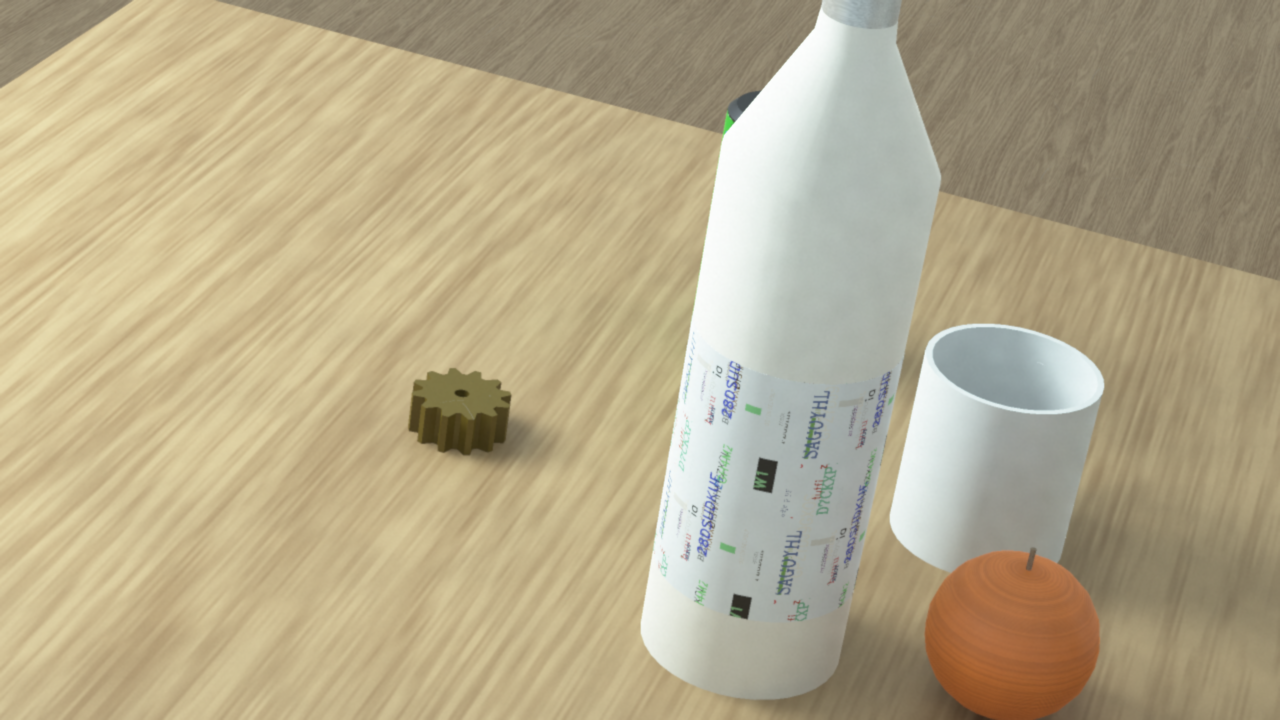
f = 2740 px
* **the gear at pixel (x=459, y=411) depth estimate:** 130 cm
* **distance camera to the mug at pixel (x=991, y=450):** 124 cm
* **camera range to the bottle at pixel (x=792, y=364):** 108 cm
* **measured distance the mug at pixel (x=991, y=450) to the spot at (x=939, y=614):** 11 cm
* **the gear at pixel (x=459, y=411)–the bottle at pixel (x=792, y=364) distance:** 26 cm
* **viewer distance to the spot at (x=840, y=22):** 105 cm
